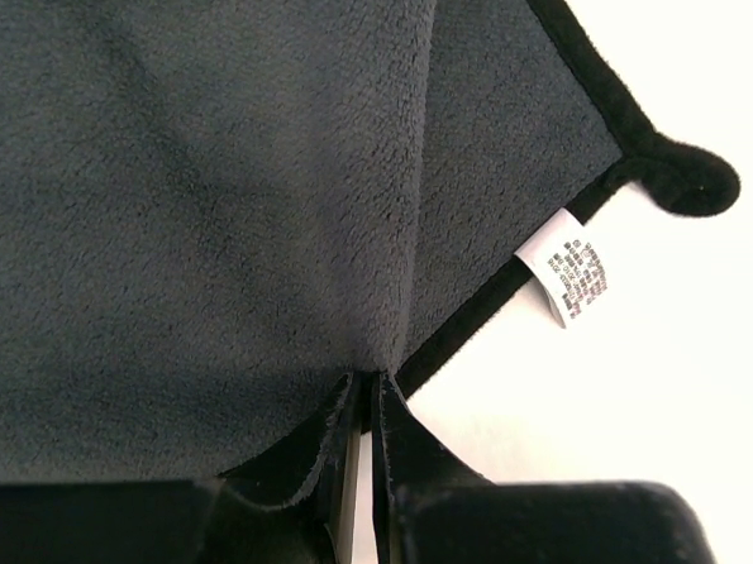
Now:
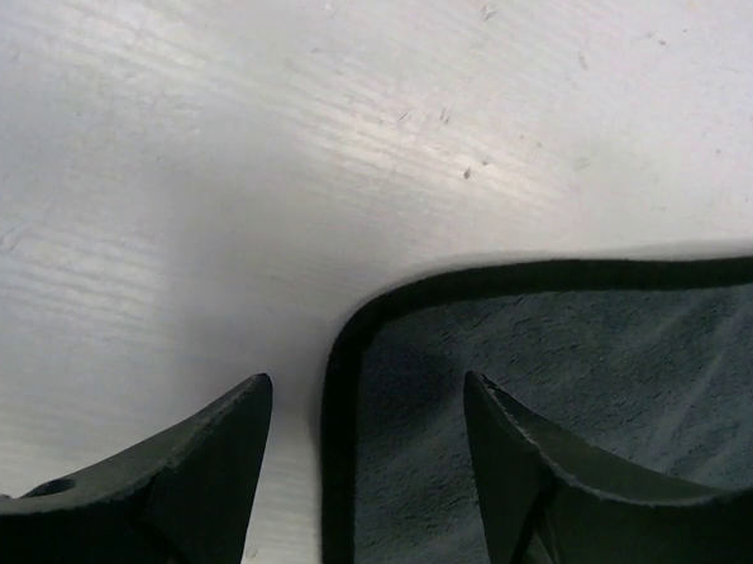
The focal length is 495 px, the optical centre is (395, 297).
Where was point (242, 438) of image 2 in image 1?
on the gripper
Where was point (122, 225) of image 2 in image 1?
out of view
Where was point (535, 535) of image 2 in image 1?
on the gripper
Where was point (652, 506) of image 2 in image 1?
on the gripper
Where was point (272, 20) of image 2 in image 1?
out of view
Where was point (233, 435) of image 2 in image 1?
on the gripper
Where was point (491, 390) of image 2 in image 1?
on the gripper
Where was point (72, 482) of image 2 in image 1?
on the gripper
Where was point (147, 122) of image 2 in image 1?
out of view
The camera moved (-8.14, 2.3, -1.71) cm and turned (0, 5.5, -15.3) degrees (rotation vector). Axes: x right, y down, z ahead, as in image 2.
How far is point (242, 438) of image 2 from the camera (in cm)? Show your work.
Match in image 1: it moves with the camera, so can't triangulate
Depth ~ 11.5 cm
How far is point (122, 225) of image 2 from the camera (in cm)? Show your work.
Match in image 1: out of view, so can't triangulate
Depth ~ 12.9 cm
